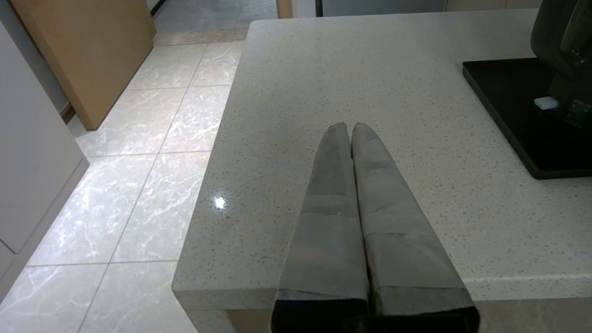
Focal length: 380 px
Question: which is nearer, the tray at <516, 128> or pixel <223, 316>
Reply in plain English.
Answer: Between the tray at <516, 128> and pixel <223, 316>, the one closer to the camera is pixel <223, 316>.

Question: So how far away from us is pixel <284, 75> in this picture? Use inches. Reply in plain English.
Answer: In this image, the depth of pixel <284, 75> is roughly 24.9 in.

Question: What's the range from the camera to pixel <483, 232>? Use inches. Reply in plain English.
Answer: Pixel <483, 232> has a depth from the camera of 14.4 in.

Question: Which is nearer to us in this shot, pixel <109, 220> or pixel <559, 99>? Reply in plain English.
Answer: Measured from the camera, the closer of pixel <109, 220> and pixel <559, 99> is pixel <559, 99>.

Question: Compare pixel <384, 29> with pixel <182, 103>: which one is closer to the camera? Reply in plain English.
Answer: Depth-wise, of pixel <384, 29> and pixel <182, 103>, the nearer is pixel <384, 29>.

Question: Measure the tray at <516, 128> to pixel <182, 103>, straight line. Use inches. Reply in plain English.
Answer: The tray at <516, 128> and pixel <182, 103> are 80.4 in apart.

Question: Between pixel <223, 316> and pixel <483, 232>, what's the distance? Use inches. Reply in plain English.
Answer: Pixel <223, 316> and pixel <483, 232> sit about 10.8 in from each other.

